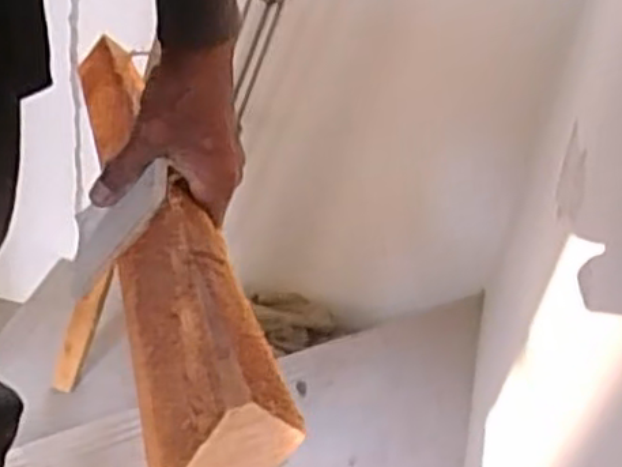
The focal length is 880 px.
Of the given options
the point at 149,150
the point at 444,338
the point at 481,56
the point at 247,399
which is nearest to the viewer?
the point at 247,399

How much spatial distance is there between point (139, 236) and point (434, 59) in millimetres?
1020

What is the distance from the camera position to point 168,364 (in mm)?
388

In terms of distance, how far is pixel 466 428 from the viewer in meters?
1.424

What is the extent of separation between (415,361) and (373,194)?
310 mm

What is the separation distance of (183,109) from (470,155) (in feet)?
3.387

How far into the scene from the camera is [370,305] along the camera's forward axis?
1.582 m

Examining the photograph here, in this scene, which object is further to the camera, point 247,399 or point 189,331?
point 189,331

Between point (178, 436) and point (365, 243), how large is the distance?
127.1cm

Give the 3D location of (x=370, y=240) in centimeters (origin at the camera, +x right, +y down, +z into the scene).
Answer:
(10.9, 1.3, 160.0)

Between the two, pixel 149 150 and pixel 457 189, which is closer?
pixel 149 150

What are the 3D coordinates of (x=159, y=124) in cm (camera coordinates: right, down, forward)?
(-9.5, -6.8, 54.9)

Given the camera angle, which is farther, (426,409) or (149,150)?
(426,409)

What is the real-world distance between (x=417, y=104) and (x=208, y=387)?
1.225 m

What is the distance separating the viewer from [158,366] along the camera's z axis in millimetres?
395

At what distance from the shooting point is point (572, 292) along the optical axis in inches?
33.57

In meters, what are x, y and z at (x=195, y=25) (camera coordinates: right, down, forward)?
(-0.071, -0.127, 0.536)

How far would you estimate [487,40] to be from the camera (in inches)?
54.54

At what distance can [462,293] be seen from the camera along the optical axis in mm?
1624

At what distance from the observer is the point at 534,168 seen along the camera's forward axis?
141.9 centimetres

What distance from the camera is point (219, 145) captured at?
0.562 meters

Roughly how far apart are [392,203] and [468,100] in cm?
23.3

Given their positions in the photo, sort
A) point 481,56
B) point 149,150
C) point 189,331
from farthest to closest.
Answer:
point 481,56 > point 149,150 > point 189,331
